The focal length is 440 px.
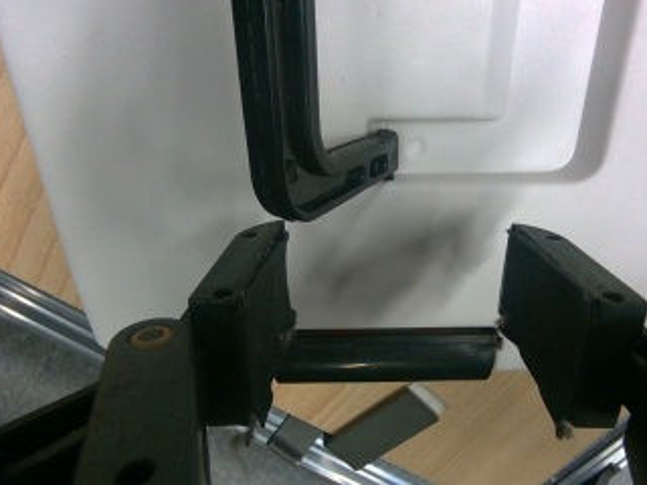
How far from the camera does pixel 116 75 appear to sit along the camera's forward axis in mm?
106

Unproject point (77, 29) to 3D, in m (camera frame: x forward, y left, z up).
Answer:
(0.102, 0.055, 0.048)

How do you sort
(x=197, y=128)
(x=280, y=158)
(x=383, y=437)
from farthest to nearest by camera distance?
1. (x=383, y=437)
2. (x=197, y=128)
3. (x=280, y=158)

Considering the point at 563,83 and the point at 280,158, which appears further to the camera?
the point at 563,83

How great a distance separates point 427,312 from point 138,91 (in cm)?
9.6

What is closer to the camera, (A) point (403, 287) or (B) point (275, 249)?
(B) point (275, 249)

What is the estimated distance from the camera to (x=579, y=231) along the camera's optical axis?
0.114 m

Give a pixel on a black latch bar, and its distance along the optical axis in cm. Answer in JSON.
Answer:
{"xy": [383, 356], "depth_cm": 13.0}

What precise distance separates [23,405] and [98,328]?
1.038 meters

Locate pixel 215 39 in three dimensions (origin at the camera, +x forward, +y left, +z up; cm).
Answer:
(10.2, 2.4, 4.6)

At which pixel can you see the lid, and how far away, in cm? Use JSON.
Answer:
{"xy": [128, 130], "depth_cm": 11.1}

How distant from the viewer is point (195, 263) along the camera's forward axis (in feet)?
0.413

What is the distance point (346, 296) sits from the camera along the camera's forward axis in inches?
5.03

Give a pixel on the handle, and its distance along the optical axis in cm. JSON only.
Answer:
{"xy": [280, 152], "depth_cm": 6.9}

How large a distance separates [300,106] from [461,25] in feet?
0.172

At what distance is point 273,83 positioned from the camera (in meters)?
0.065

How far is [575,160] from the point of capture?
109 millimetres

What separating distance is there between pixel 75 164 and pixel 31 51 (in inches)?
1.04

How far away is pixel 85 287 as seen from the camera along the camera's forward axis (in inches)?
5.10

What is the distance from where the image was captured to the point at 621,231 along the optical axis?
0.370ft
